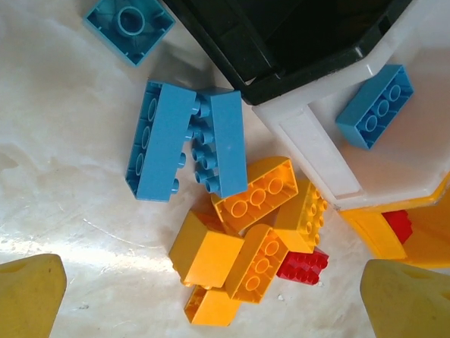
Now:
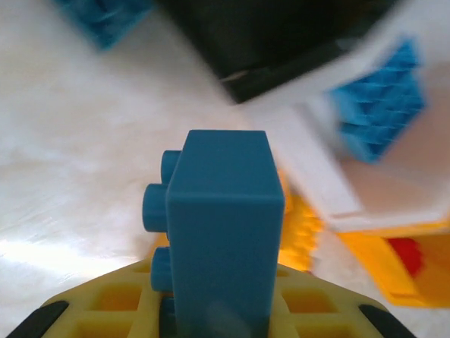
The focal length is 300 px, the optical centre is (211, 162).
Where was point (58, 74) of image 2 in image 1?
[89, 86]
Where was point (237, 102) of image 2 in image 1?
[257, 103]
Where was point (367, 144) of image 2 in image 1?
[363, 132]
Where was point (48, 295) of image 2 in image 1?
[91, 287]
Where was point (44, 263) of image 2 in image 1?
[84, 258]
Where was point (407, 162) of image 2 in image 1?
[399, 146]
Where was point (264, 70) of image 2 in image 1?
[281, 76]
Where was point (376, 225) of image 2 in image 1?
[374, 203]
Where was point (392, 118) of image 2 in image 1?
[385, 105]
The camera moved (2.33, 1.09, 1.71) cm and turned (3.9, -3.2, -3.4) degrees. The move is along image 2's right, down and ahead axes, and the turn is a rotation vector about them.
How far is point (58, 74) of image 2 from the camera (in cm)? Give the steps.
Match in image 1: (89, 86)
Lens distortion: small
Without the rotation = (89, 86) rotated by (-3.9, 3.2, 3.4) degrees = (114, 102)
Shift in x = 114 - 58 = 56 px
Pixels from centre = 114 - 211 = -97 px
Depth = (focal length * move right - pixels from centre * move ahead) / shift = (300 * 2.33 - (-97) * 1.71) / 56 = (699 - (-165.87)) / 56 = 864.87 / 56 = 15.4 cm
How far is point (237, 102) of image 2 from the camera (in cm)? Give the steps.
Match in image 1: (257, 103)
Lens distortion: small
Without the rotation = (257, 103) rotated by (-3.9, 3.2, 3.4) degrees = (277, 127)
Shift in x = 277 - 237 = 40 px
Pixels from centre = 277 - 211 = 66 px
Depth = (focal length * move right - pixels from centre * move ahead) / shift = (300 * 2.33 - 66 * 1.71) / 40 = (699 - 112.86) / 40 = 586.14 / 40 = 14.7 cm
